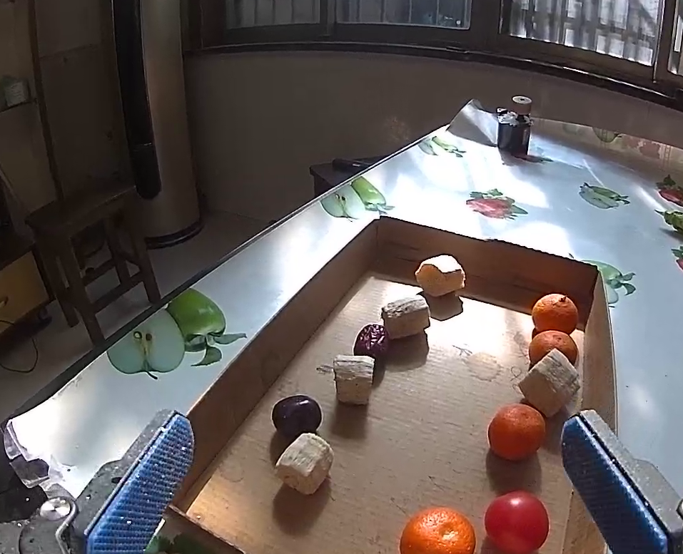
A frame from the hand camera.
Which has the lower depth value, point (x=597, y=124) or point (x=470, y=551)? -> point (x=470, y=551)
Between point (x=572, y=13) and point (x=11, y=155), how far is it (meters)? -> 2.150
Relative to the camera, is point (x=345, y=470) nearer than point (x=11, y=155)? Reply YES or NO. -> YES
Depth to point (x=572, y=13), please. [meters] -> 1.119
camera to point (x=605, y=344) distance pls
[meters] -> 0.248
